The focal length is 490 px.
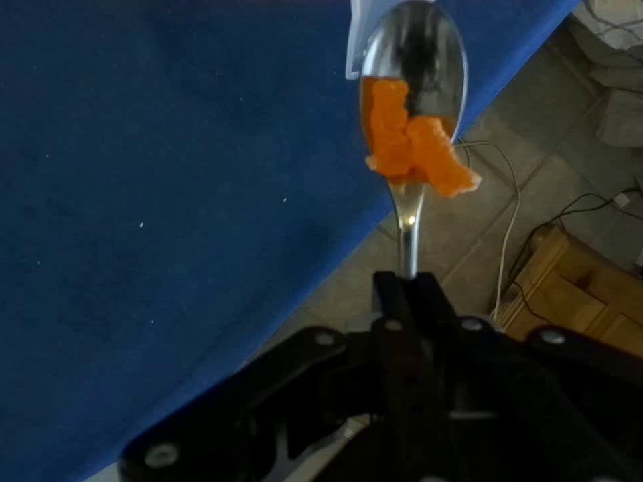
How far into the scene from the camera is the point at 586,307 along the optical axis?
1.206 meters

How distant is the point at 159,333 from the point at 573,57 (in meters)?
1.322

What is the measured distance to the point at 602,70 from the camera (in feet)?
4.006

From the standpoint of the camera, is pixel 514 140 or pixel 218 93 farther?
pixel 514 140

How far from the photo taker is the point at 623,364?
0.110 m

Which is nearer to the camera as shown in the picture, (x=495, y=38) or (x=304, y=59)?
(x=304, y=59)

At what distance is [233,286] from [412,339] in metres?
0.213

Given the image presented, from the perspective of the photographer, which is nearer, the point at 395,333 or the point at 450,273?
the point at 395,333

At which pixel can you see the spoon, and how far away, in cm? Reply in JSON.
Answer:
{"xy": [426, 91], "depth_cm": 16.3}

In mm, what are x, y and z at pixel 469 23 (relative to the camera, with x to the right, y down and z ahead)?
(89, -132, 299)

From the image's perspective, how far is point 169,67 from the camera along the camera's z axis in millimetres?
271

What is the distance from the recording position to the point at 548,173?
53.97 inches

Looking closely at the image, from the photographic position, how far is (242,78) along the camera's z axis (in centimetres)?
28.0

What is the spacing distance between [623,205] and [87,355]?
1538mm

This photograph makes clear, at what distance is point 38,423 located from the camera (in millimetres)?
322

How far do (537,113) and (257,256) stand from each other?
121.5 cm

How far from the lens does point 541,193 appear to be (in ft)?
4.550

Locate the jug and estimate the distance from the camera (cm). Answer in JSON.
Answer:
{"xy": [363, 32], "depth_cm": 16.7}

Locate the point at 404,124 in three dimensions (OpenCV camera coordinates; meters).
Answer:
(0.027, -0.038, 0.162)
